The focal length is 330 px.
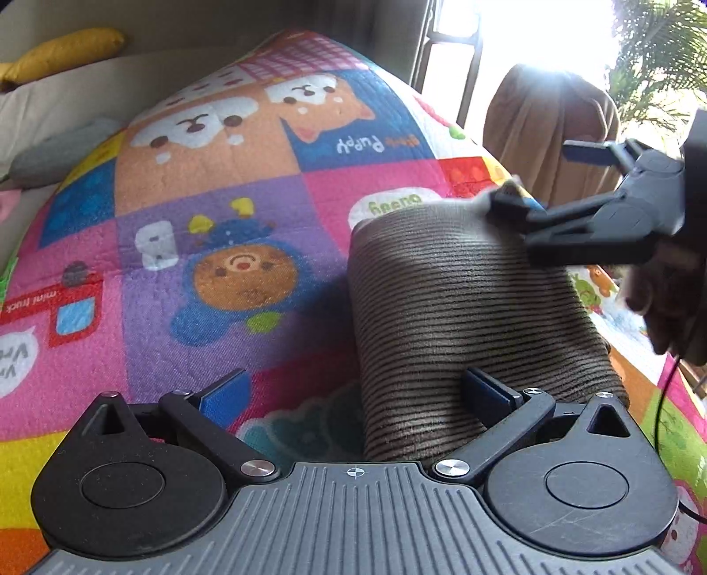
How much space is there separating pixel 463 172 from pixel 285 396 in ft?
1.270

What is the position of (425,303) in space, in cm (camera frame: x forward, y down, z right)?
(14.8, 0.6, 3.2)

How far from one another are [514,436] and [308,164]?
0.329 metres

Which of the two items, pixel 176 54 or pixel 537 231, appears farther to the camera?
pixel 176 54

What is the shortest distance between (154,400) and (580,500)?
19.7 centimetres

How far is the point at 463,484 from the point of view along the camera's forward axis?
59mm

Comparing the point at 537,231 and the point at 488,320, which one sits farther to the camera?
the point at 537,231

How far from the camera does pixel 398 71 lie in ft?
1.960

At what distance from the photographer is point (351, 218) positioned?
1.099 feet

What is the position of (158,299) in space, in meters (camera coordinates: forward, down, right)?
(0.220, 0.006, -0.148)

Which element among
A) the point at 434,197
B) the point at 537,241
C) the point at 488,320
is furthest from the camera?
the point at 434,197

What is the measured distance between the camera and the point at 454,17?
210.0 cm

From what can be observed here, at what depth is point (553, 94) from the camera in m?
0.774

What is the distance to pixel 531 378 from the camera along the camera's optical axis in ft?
0.445

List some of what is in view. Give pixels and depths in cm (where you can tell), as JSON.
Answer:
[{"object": "grey cushion", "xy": [58, 151]}, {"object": "brown draped chair", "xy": [548, 128], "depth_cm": 84.0}, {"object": "colourful cartoon quilt", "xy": [212, 186], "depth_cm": 29.1}, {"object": "yellow pillow", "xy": [66, 53]}]

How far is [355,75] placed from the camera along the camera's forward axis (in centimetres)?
42.4

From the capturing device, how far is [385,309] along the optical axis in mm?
153

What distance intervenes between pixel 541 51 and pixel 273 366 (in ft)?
8.630
